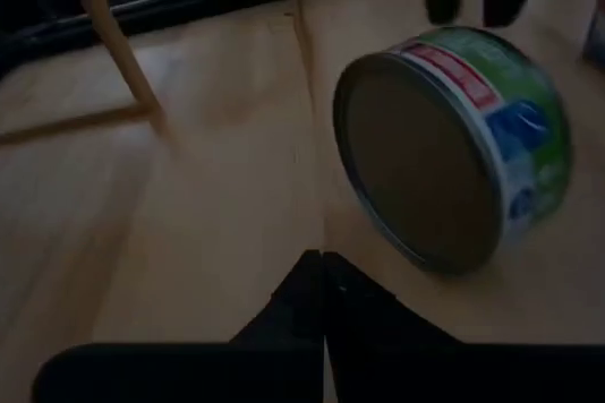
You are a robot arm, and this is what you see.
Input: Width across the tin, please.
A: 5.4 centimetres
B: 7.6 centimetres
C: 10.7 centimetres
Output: B
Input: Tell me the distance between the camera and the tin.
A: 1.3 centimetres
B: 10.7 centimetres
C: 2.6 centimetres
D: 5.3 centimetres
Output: B
